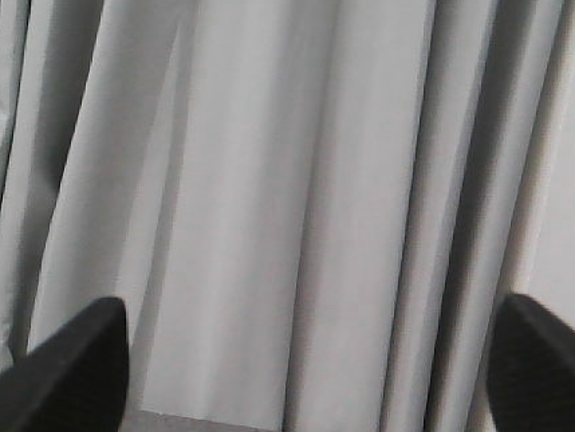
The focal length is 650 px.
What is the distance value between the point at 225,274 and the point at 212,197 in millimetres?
89

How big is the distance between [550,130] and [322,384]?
1.284 feet

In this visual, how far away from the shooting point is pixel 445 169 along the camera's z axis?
725 millimetres

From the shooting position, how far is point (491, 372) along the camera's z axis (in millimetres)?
116

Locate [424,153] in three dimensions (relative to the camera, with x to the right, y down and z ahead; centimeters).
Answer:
(15.5, -7.0, 73.2)

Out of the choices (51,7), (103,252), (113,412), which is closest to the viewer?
(113,412)

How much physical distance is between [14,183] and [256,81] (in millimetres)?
278

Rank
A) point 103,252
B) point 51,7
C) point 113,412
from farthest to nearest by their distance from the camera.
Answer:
1. point 103,252
2. point 51,7
3. point 113,412

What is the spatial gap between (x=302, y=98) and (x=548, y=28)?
289 mm

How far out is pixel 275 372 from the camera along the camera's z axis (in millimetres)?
767

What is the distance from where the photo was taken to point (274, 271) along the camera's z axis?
74.7 cm

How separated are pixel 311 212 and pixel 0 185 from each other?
0.339 metres

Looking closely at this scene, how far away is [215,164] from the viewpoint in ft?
2.490

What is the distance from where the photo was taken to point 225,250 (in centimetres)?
74.9

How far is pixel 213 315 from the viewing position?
0.761 m

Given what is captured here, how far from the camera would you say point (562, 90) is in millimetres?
720

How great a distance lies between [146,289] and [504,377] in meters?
0.704

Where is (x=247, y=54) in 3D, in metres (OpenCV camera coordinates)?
(-0.045, -0.180, 0.723)

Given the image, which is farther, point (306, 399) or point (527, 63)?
point (306, 399)

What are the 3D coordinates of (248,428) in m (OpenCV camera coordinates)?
(-0.043, 0.237, 0.766)

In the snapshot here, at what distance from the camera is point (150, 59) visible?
737mm

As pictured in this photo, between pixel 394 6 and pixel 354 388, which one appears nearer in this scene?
pixel 394 6

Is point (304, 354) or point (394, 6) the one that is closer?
point (394, 6)
